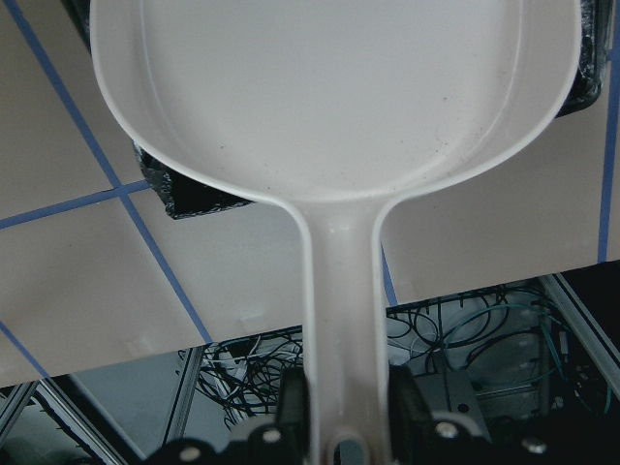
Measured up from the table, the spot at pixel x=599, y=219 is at 0.0 cm.
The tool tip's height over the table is 35.5 cm.
